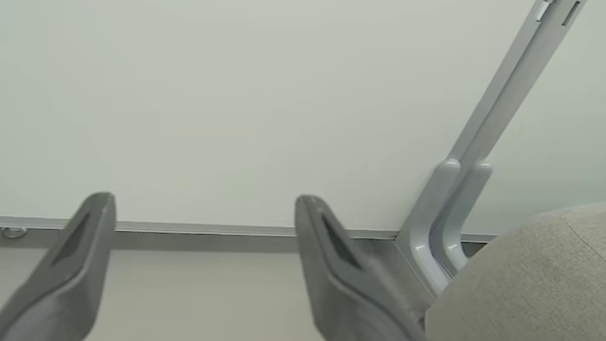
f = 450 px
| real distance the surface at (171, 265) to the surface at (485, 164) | 545 mm |
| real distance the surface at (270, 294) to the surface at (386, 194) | 254 mm |
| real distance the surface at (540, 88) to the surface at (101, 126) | 649 mm |
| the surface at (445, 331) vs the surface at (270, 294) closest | the surface at (445, 331) |
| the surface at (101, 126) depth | 550 mm |
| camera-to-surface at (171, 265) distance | 717 mm |
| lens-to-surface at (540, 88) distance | 774 mm |
